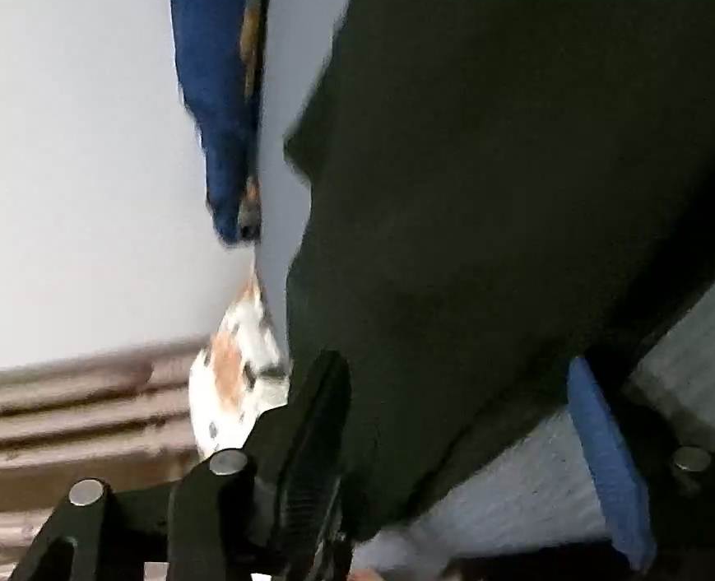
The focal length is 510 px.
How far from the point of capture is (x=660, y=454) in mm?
73

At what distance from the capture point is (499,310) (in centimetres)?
14.2

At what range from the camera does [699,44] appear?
0.064 meters

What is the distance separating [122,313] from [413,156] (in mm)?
1155

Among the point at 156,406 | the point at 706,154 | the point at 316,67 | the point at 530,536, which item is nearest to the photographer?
the point at 706,154

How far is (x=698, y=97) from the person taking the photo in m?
0.068

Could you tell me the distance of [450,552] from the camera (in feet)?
0.882

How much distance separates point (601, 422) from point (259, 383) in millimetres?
849

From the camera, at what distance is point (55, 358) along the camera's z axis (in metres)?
1.217

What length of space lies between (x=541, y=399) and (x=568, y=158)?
0.070 meters

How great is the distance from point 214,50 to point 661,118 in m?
0.578

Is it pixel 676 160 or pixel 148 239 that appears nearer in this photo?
pixel 676 160

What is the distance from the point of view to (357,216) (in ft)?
0.749

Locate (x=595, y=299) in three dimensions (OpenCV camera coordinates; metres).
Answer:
(0.053, 0.003, 0.105)

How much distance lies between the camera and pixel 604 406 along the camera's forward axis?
3.50 inches

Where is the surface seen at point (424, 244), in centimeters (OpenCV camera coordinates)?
(2.3, -1.6, 17.4)

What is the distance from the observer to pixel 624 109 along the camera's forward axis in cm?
8.5

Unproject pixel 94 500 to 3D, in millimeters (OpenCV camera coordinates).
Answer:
(-48, 38, 76)

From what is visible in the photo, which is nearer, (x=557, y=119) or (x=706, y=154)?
(x=706, y=154)

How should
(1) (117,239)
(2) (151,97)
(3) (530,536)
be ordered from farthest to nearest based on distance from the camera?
(1) (117,239) → (2) (151,97) → (3) (530,536)

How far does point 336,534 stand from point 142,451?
1.111 metres

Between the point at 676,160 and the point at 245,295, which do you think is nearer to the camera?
the point at 676,160

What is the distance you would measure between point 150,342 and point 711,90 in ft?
4.605
